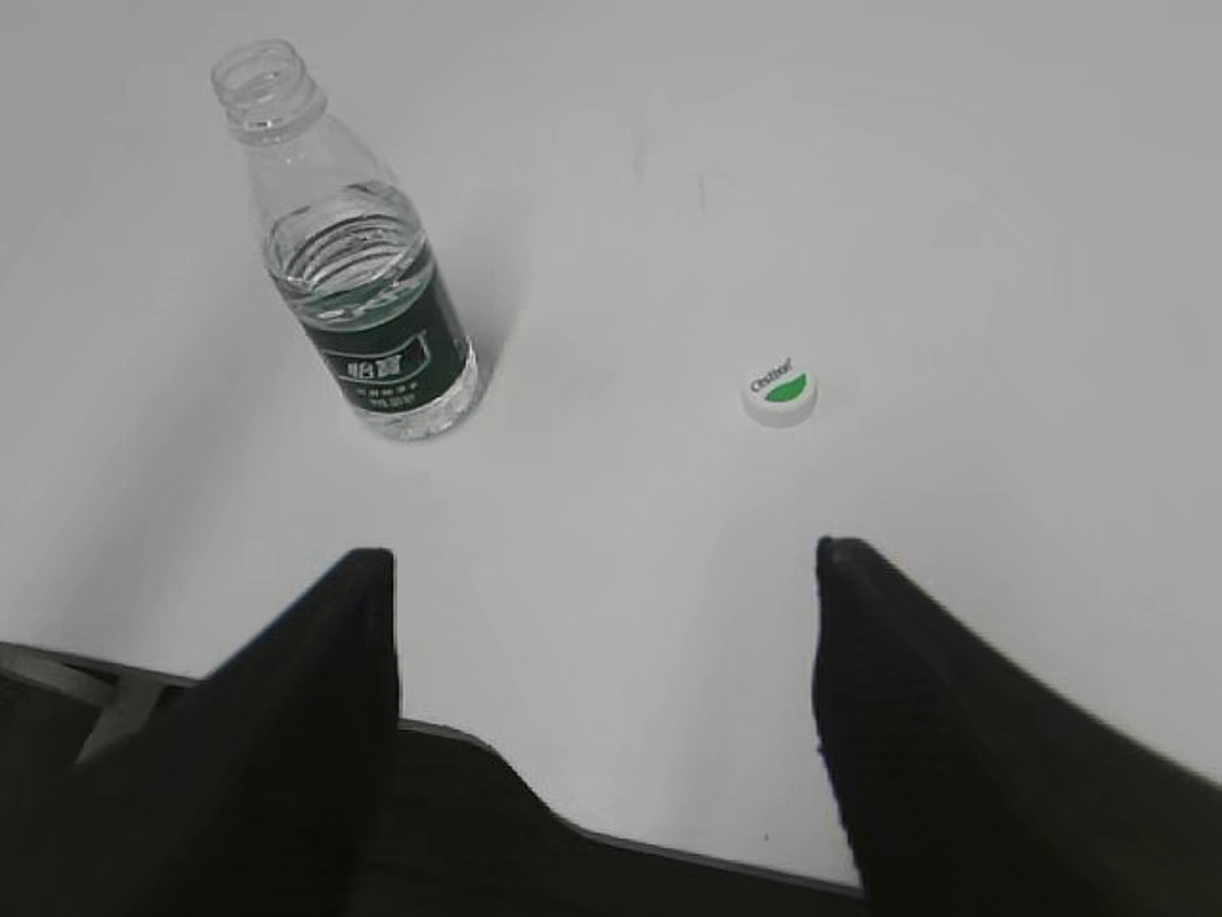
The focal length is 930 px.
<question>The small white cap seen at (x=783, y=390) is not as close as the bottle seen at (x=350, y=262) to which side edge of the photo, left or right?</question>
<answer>left</answer>
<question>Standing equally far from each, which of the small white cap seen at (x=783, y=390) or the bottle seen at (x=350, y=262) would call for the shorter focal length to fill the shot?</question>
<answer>the bottle</answer>
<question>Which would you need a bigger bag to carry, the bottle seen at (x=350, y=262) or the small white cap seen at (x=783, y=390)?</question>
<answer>the bottle</answer>
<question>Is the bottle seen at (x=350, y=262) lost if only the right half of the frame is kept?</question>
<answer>yes</answer>
